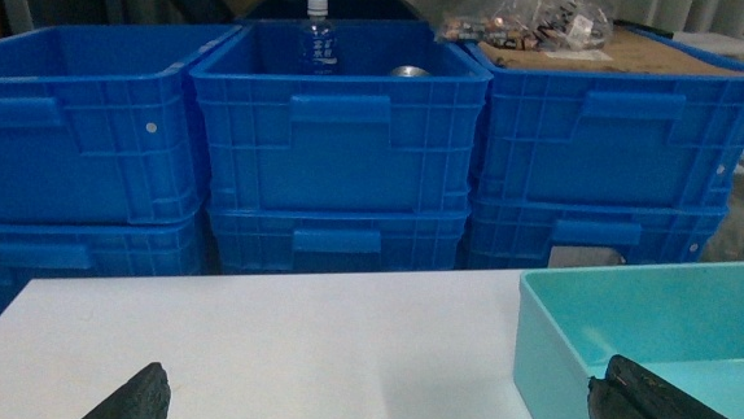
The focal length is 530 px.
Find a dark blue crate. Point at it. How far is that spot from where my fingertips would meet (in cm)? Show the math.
Where the fingertips would meet: pixel (388, 372), depth ~ 10.0 cm
Dark blue crate: pixel (567, 138), depth ~ 60.5 cm
Forward = object depth - fingertip depth = 60.5 - 10.0 = 50.5 cm
Right of the fingertips ~ 25.0 cm
Down from the fingertips ~ -15.6 cm
Straight-line distance = sqrt(forward**2 + right**2 + down**2) = sqrt(50.5**2 + 25.0**2 + (-15.6)**2) = 58.5 cm
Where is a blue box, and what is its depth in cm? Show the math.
Pixel: (362, 140)
Edges: (205, 118), (476, 118)
Size in the image = 476 - 205 = 271 px
Real size ~ 28.9 cm
Distance from the camera = focal length * real size / size in the image = 530 * 28.9 / 271 = 56.5 cm
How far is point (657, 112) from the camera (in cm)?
57.0
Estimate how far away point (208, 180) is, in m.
0.634
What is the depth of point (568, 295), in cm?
42.2
